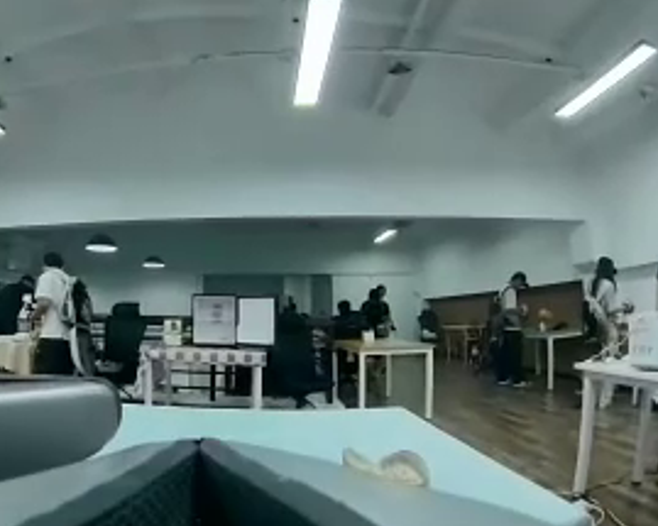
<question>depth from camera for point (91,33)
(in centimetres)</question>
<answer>Roughly 254.7 cm.</answer>
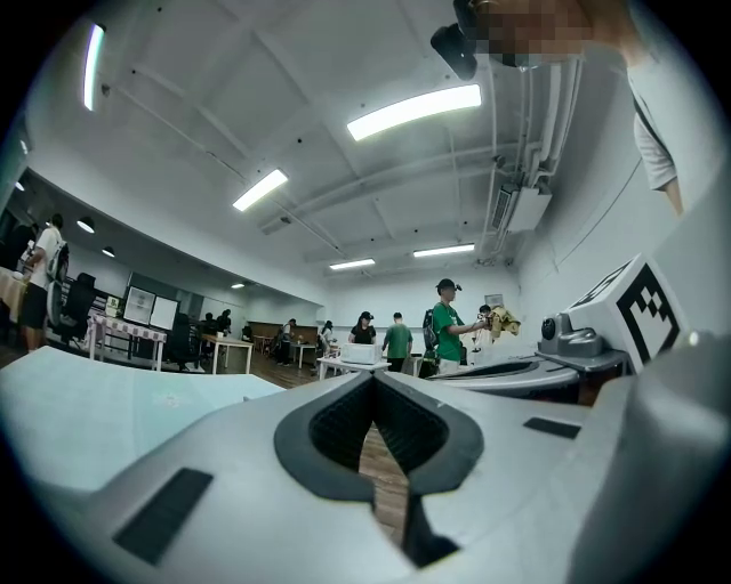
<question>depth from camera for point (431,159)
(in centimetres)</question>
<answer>Roughly 188.6 cm.</answer>
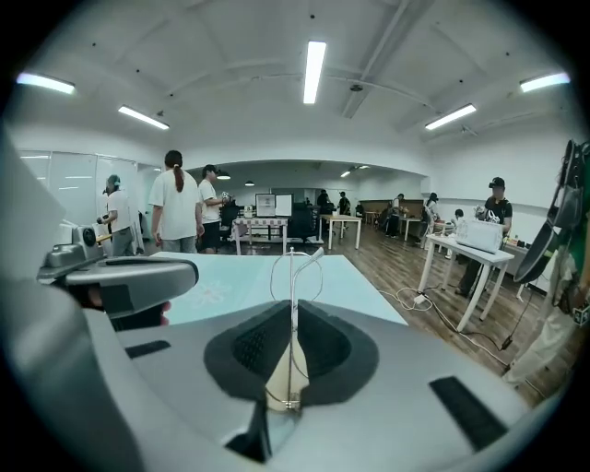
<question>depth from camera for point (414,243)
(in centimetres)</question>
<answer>Roughly 333.5 cm.</answer>
